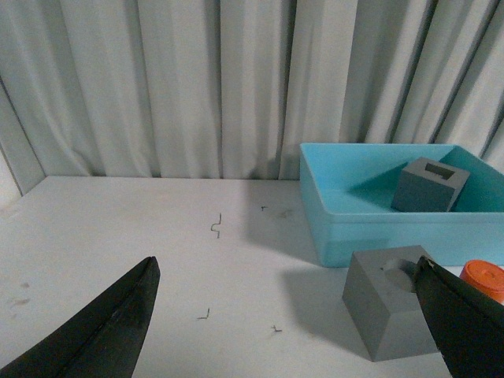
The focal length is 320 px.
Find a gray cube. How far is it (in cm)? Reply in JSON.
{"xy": [380, 301], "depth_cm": 31.2}
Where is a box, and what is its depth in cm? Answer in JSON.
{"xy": [349, 180], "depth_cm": 63.8}
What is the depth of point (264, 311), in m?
0.396
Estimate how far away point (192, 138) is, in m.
0.616
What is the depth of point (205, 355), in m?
0.345
